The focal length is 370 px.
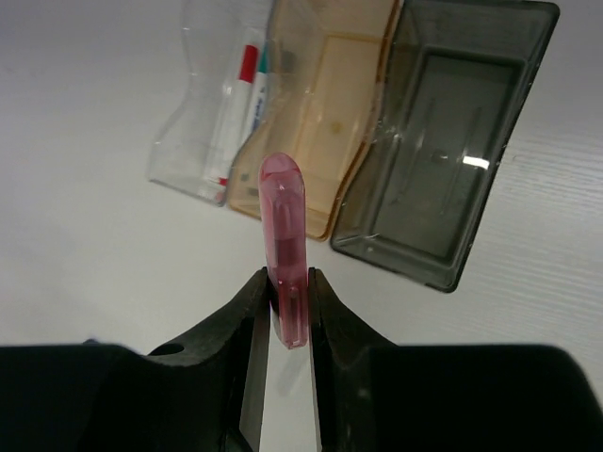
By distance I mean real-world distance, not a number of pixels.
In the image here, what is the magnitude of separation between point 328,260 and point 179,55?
0.25 m

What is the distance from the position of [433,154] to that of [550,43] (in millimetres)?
98

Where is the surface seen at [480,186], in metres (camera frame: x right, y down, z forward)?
(0.122, -0.029, 0.255)

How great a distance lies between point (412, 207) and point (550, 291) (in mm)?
106

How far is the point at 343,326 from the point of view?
0.285ft

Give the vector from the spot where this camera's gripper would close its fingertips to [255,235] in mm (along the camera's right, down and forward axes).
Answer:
(-37, -13, 184)

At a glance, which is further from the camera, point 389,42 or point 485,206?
point 485,206

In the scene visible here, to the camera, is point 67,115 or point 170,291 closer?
point 170,291

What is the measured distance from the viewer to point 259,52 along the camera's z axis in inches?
12.51

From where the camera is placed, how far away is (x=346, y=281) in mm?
300

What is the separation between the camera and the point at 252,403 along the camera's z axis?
0.08m

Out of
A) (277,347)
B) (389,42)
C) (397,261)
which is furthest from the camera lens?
(277,347)

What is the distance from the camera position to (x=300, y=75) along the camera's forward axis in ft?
0.96

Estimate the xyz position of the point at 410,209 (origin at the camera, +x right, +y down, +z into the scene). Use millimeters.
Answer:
(79, -14, 276)

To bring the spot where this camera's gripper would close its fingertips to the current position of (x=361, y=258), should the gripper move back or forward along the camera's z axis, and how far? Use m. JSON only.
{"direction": "forward", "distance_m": 0.145}

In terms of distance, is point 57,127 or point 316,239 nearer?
point 316,239

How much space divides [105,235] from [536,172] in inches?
16.15

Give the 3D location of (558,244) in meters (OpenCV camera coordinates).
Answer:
(0.166, 0.010, 0.241)

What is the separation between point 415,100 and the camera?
0.27 m

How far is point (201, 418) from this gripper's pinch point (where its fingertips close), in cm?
9.5

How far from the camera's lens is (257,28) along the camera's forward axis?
0.32 m

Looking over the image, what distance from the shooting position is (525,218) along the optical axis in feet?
0.81

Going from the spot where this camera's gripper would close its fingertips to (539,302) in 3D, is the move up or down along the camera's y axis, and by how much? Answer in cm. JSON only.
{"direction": "down", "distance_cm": 3.0}

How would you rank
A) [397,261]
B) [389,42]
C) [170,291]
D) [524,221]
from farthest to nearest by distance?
[170,291], [397,261], [524,221], [389,42]

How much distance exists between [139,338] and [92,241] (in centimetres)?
12.3

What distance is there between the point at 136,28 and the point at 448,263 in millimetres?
378

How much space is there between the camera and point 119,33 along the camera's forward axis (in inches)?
15.36
